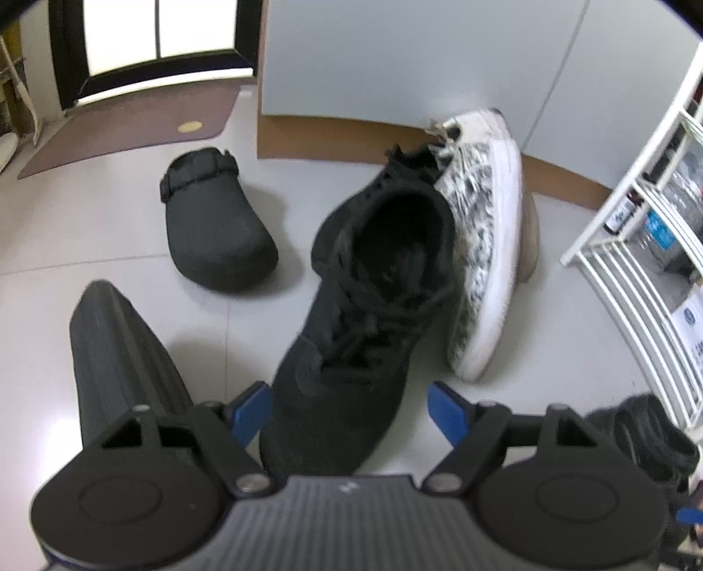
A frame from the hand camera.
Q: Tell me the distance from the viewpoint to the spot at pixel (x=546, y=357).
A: 36.1 centimetres, roughly.
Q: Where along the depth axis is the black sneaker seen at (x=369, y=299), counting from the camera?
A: Depth: 20.9 centimetres.
